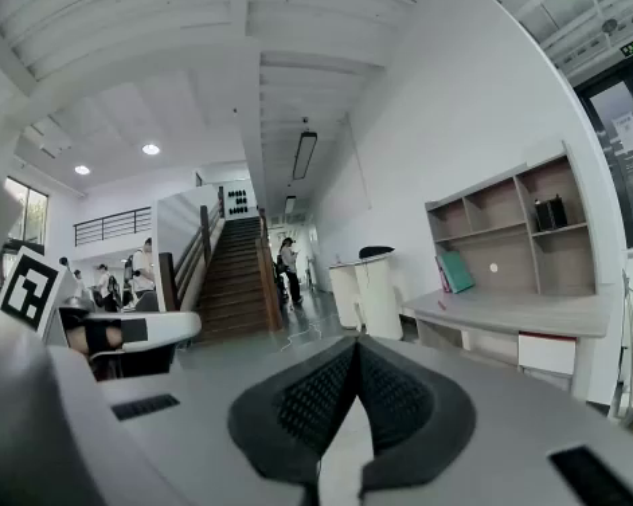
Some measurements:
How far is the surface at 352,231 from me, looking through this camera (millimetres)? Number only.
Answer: 2806
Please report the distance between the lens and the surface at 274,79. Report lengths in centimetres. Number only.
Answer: 163.6
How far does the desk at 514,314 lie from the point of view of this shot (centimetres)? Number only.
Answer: 53.0
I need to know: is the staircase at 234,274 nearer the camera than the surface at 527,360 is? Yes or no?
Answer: No.
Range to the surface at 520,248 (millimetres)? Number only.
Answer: 696
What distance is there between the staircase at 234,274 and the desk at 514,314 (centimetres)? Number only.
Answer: 415.4
